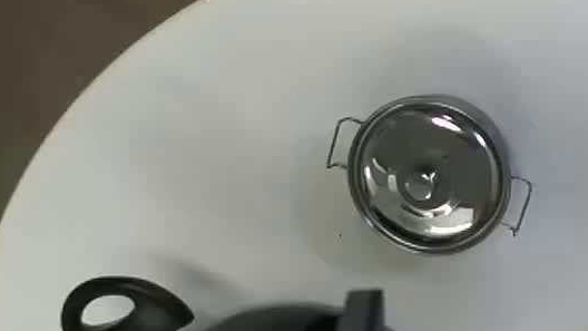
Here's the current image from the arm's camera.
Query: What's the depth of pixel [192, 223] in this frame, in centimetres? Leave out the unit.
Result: 62.0
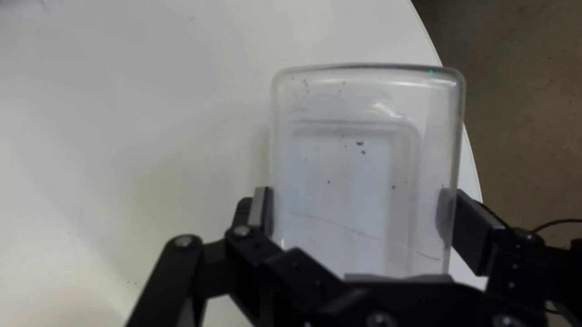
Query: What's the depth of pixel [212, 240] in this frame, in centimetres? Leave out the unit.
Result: 26.6
